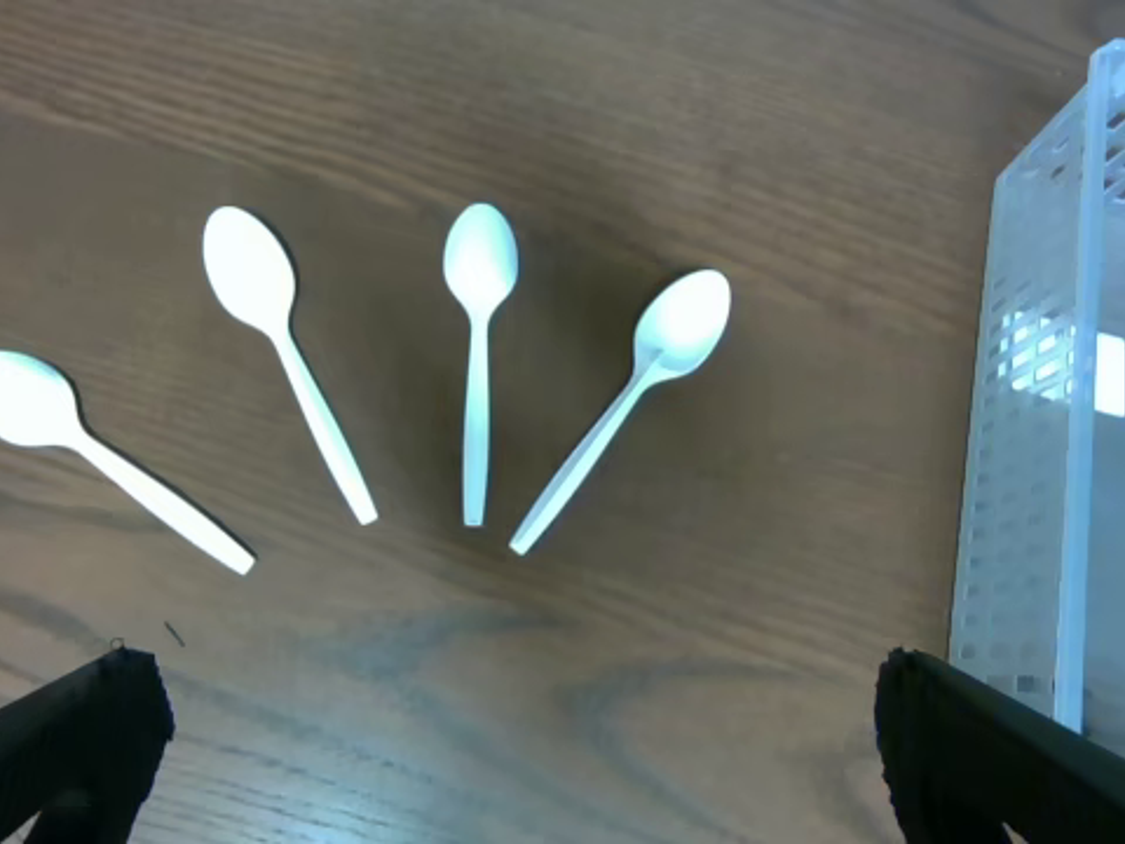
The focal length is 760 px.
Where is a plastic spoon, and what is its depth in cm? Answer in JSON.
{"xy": [249, 268], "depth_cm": 36.4}
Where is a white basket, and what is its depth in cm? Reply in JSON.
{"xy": [1107, 519], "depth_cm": 37.0}
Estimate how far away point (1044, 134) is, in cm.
37.9
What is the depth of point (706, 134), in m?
0.420
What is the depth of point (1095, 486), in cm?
37.4
